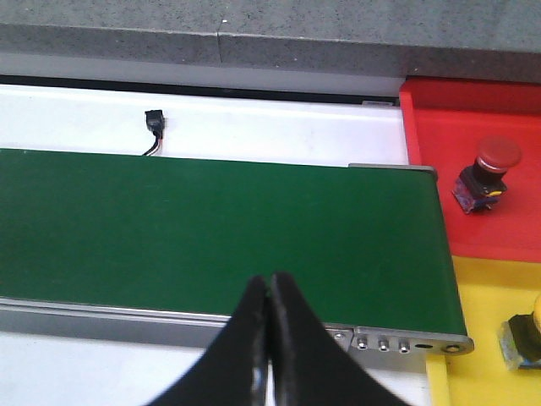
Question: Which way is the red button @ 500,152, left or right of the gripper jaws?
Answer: right

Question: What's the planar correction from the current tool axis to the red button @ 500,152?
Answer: 20.2 cm right; 2.6 cm down

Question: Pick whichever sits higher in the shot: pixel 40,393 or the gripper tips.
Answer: the gripper tips

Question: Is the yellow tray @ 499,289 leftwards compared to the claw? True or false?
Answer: false

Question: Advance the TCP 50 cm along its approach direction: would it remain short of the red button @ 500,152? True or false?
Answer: false

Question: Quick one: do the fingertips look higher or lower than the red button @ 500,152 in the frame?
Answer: lower

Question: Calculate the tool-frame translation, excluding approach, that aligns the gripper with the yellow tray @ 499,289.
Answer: 20.0 cm right; 14.0 cm down

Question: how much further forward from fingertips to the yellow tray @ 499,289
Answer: about 22.2 cm

